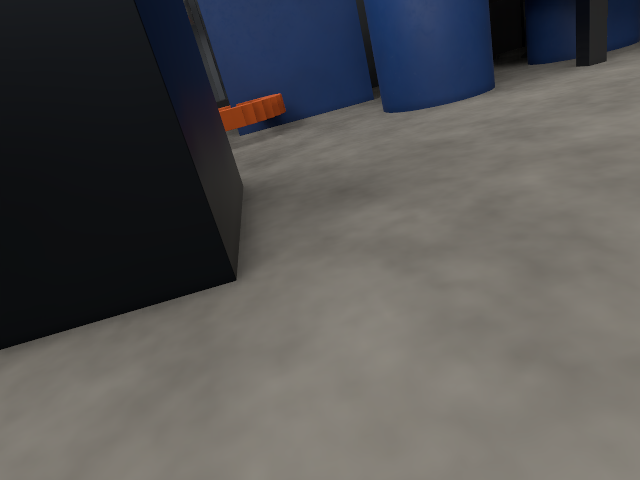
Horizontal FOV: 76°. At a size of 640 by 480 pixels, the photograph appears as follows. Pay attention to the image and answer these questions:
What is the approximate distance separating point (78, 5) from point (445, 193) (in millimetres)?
620

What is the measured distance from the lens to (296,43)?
2493 mm

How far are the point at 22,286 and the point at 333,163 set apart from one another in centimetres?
84.8

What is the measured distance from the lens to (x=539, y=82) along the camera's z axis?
1680 millimetres

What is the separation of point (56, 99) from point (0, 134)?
0.278 feet

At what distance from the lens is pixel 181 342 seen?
0.513 metres

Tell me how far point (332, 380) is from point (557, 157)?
2.217ft

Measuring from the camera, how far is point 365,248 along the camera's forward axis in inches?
24.91

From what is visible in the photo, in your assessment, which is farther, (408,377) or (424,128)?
(424,128)

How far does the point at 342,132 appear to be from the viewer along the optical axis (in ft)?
5.708

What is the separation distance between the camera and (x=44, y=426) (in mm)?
427

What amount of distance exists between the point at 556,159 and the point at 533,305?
0.497 meters

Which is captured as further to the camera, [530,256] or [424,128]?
[424,128]

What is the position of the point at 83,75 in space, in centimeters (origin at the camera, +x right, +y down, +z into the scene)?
(-29.4, -20.4, 51.2)

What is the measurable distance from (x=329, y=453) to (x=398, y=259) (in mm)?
310

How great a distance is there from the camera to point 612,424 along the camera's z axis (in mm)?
280

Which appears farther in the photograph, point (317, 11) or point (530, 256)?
point (317, 11)

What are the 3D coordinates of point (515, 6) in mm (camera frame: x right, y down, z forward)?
(1703, -2034, 3590)

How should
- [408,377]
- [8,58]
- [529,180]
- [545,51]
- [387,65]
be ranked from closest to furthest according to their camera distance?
[408,377], [8,58], [529,180], [387,65], [545,51]

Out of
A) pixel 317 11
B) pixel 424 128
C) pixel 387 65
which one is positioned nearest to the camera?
pixel 424 128

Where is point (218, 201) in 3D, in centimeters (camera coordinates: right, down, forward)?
(-16.8, -6.4, 68.4)

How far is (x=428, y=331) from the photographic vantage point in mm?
416

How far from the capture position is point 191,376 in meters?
0.444
